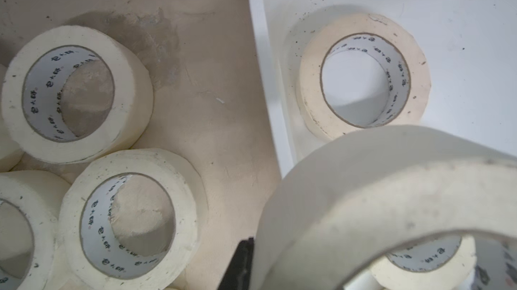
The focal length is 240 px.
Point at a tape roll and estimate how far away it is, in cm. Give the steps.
Position in the image: (68, 46)
Endpoints: (53, 28), (96, 157)
Span in pixels = √((96 − 53)² + (157 − 28)²) = 136 px
Actual span ≈ 11.5 cm
Distance from the camera = focal length × actual span ÷ span in pixels = 240 × 11.5 ÷ 136 = 20.3 cm
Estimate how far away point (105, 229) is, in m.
0.225
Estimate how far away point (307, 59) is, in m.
0.225
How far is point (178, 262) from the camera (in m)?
0.199
